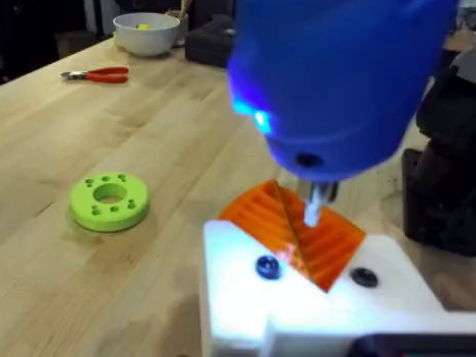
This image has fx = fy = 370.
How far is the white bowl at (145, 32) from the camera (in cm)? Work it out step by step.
True span ≈ 14.4 cm
Opposite edges: (114, 34), (178, 34)
Span in the image = 178 - 114 = 64 px
Depth = focal length · true span / span in the image = 370 · 14.4 / 64 = 83.2 cm
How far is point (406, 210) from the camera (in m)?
0.442
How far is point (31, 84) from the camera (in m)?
0.717
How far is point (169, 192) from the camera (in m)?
0.461
